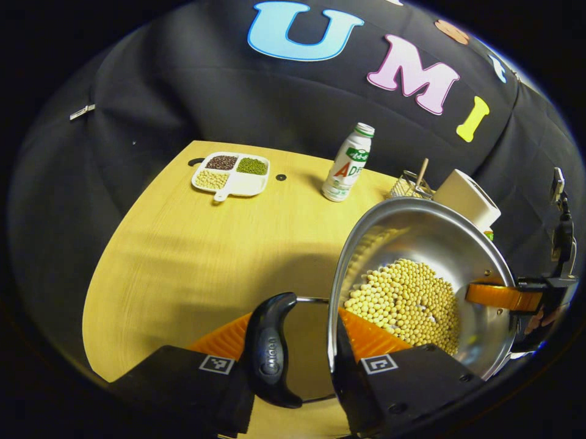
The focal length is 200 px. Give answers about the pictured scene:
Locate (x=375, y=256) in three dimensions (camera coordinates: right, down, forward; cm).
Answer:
(8.5, 4.3, 18.7)

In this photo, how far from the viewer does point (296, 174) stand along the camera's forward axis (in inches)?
19.62

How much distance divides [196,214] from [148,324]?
0.231 m

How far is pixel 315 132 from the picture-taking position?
2.059 feet

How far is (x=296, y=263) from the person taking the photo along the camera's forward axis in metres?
0.306

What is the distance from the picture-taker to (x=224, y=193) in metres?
0.356

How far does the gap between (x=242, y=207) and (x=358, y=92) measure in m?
0.571

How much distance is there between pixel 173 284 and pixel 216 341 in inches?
7.81

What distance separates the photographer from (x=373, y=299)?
162mm

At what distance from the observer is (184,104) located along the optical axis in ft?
1.507

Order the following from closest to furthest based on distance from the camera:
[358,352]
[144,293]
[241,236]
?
[358,352] < [144,293] < [241,236]

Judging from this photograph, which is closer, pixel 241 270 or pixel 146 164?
pixel 241 270

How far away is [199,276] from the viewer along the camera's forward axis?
249 mm

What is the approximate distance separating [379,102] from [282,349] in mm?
770

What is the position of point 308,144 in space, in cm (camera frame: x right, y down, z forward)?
(5.5, -30.8, 66.4)

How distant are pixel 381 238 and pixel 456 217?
0.373 ft

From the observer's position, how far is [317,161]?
58.3 centimetres

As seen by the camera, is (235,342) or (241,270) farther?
(241,270)

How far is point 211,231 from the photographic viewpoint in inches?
12.24

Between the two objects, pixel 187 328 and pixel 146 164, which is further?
pixel 146 164

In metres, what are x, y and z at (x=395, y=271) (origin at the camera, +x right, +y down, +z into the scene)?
(0.114, 0.066, 0.191)

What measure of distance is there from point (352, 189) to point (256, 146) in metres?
0.332

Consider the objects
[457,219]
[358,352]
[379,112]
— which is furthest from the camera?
[379,112]
